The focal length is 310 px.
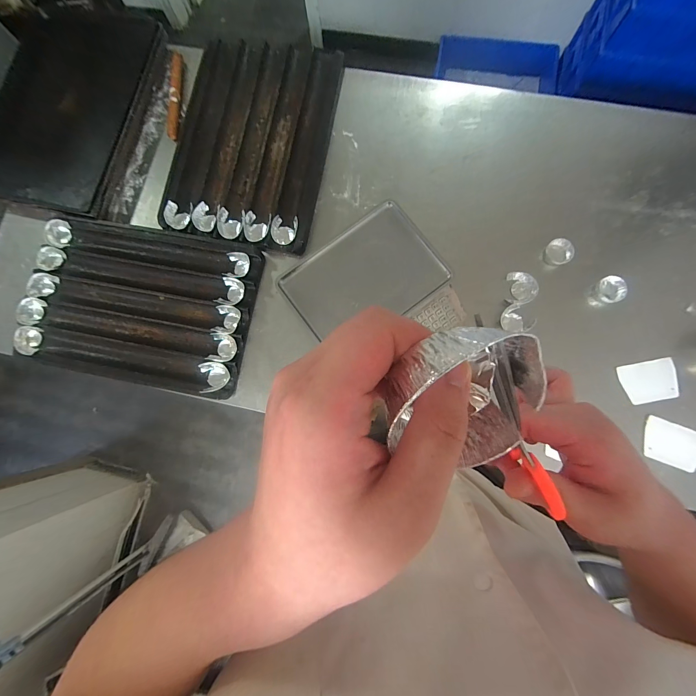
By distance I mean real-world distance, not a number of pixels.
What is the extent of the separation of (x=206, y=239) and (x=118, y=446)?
4.731ft

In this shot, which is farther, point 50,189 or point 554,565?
point 50,189

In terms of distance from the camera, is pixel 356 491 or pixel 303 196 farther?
pixel 303 196

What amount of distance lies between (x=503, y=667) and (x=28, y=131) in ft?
4.722

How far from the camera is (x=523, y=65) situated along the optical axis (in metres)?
1.597

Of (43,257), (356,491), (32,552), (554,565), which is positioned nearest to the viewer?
(356,491)

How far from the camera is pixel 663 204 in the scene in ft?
2.721

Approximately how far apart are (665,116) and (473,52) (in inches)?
51.42

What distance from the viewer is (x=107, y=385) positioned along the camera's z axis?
176.7 cm

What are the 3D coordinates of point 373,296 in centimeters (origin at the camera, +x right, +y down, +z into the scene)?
(6.0, -12.1, 72.8)

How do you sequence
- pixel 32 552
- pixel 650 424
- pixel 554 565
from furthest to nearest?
pixel 32 552 → pixel 650 424 → pixel 554 565

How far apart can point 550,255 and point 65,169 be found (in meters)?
1.346

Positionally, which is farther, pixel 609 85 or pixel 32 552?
pixel 609 85

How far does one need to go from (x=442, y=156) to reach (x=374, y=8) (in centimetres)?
150.6

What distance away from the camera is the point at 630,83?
1315 millimetres

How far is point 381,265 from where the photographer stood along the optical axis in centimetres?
72.7

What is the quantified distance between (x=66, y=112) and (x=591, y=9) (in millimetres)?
2144

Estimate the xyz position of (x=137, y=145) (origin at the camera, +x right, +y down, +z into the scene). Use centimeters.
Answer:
(-61.3, -59.1, 90.9)

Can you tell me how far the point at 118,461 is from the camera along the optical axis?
5.434ft

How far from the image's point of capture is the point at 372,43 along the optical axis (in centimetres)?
168.5

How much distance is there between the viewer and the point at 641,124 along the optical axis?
791 mm

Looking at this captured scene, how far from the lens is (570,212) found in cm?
83.1

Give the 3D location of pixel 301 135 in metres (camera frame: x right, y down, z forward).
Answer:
(-0.130, -0.593, 0.869)
